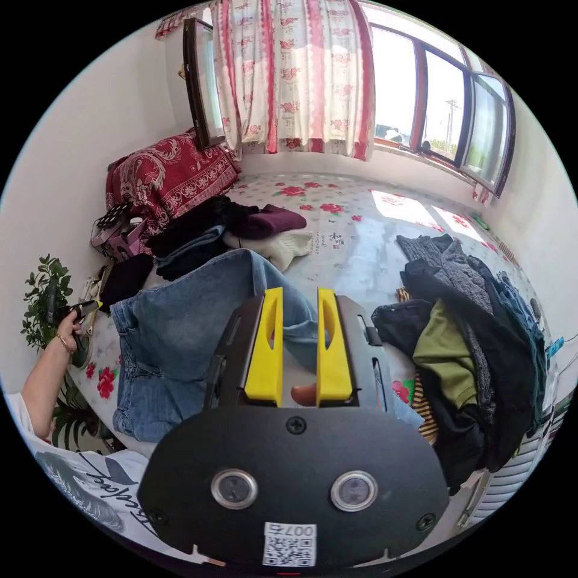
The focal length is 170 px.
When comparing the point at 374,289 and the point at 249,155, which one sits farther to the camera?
the point at 249,155

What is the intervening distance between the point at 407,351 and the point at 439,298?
0.225 meters

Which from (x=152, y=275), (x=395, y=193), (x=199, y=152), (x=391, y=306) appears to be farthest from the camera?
(x=395, y=193)

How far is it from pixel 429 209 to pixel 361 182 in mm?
674

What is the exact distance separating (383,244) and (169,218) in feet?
4.026

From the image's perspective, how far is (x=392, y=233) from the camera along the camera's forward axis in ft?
2.617

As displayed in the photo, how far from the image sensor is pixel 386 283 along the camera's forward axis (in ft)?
1.932

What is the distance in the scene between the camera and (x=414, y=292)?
1.698 feet

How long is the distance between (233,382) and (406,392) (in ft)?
1.683

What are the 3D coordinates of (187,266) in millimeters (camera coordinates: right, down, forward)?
(-392, -109, 596)

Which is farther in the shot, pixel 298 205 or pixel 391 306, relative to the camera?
pixel 298 205

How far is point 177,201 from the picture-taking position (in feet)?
2.828

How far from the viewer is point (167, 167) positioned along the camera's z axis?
0.742 meters

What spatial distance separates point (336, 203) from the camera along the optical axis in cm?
101.4

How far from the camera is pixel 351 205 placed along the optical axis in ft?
3.290

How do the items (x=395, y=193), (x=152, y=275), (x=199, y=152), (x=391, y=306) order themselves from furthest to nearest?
(x=395, y=193), (x=199, y=152), (x=152, y=275), (x=391, y=306)

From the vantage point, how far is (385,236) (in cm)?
78.5

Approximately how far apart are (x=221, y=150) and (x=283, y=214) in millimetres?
1249

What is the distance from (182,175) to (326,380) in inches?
53.90

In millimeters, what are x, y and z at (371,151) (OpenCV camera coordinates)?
(733, -1232, 1041)

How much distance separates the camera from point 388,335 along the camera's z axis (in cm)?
44.7

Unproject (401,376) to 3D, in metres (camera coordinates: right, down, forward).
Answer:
(0.326, 0.233, 0.383)

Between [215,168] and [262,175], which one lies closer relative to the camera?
[215,168]
